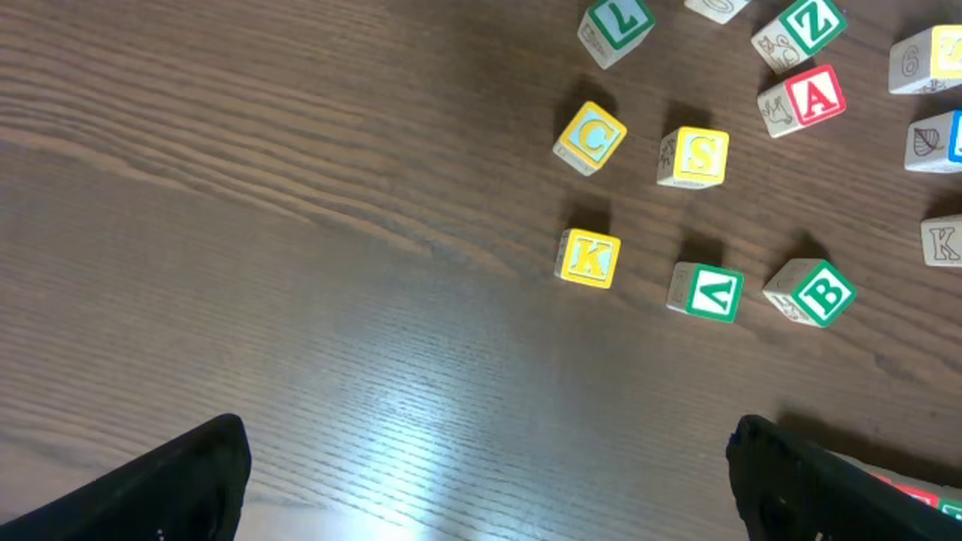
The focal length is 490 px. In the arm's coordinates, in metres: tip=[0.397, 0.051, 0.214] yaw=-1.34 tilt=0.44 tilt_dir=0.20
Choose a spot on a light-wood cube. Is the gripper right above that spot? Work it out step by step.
Light-wood cube: at (809, 290)
Where the gripper would land: (477, 317)
Error right in the image ≈ 0.196 m
Error up in the image ≈ 0.021 m
Image right, in the arm's axes = (cos(yaw), sin(yaw)) = (cos(-1.34), sin(-1.34)) = (0.229, -0.973)
Image up, in the arm's axes = (-sin(yaw), cos(yaw)) = (0.973, 0.229)
Move = error right × image right + error up × image up = 0.196 × (0.229, -0.973) + 0.021 × (0.973, 0.229) = (0.065, -0.186) m
Target = tip + move = (0.397, 0.051) + (0.065, -0.186) = (0.462, -0.135) m
Distance to move = √(0.065² + (-0.186)²) = 0.197 m
Lined up (within 0.02 m)? 0.197 ≥ 0.02, so no
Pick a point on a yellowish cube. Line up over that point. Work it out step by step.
Yellowish cube: at (589, 248)
Where the gripper would land: (477, 317)
Error right in the image ≈ 0.065 m
Error up in the image ≈ 0.044 m
Image right, in the arm's axes = (cos(yaw), sin(yaw)) = (cos(-1.34), sin(-1.34)) = (0.229, -0.973)
Image up, in the arm's axes = (-sin(yaw), cos(yaw)) = (0.973, 0.229)
Move = error right × image right + error up × image up = 0.065 × (0.229, -0.973) + 0.044 × (0.973, 0.229) = (0.058, -0.053) m
Target = tip + move = (0.397, 0.051) + (0.058, -0.053) = (0.455, -0.002) m
Distance to move = √(0.058² + (-0.053)²) = 0.079 m
Lined up before moving (within 0.02 m)? 0.079 ≥ 0.02, so no
